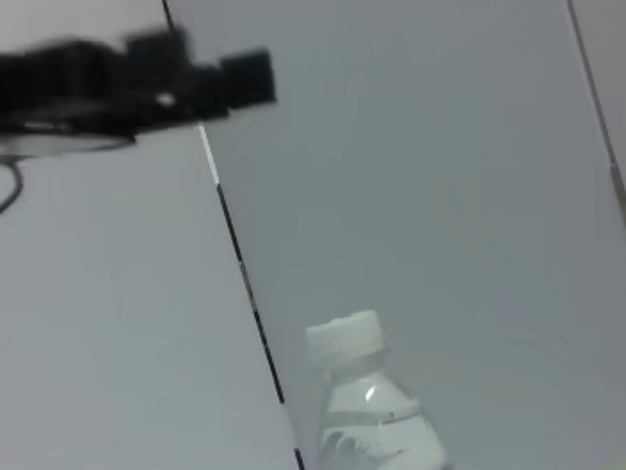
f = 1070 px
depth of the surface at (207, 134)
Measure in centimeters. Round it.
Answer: Approximately 95 cm.
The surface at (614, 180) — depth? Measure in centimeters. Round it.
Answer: Approximately 63 cm.
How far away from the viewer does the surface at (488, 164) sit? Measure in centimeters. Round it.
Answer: Approximately 70 cm.
